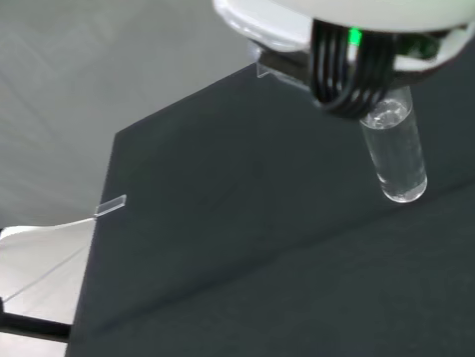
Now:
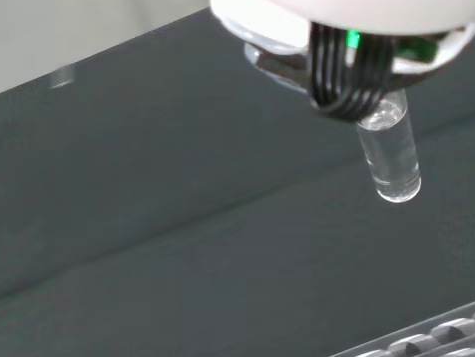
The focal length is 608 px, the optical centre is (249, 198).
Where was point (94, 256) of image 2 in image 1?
[301, 245]
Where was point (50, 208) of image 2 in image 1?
[253, 199]
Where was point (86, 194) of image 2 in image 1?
[286, 185]
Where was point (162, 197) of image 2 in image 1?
[366, 185]
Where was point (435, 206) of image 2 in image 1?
out of view
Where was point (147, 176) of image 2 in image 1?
[347, 165]
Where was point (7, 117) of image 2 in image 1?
[202, 115]
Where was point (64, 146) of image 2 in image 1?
[260, 140]
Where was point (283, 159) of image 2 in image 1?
out of view
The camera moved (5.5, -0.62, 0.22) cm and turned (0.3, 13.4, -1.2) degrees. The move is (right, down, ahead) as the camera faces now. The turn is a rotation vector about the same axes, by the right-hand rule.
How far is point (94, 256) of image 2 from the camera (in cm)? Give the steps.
Match in image 1: (301, 245)
Lens distortion: small
With the camera's turn undone = (301, 245) rotated by (-0.3, -13.4, 1.2) degrees = (157, 248)
Shift in x = 157 - 94 = 63 px
Pixels from centre = 157 - 249 = -92 px
Depth = (focal length · move right - pixels from centre · move ahead) / shift = (608 · 5.5 - (-92) · 0.22) / 63 = (3344 - (-20.24)) / 63 = 3364.24 / 63 = 53.4 cm
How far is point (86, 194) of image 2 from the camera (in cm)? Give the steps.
Match in image 1: (286, 185)
Lens distortion: small
With the camera's turn undone = (286, 185) rotated by (-0.3, -13.4, 1.2) degrees = (143, 187)
Shift in x = 143 - 86 = 57 px
Pixels from centre = 143 - 249 = -106 px
Depth = (focal length · move right - pixels from centre · move ahead) / shift = (608 · 5.5 - (-106) · 0.22) / 57 = (3344 - (-23.32)) / 57 = 3367.32 / 57 = 59.1 cm
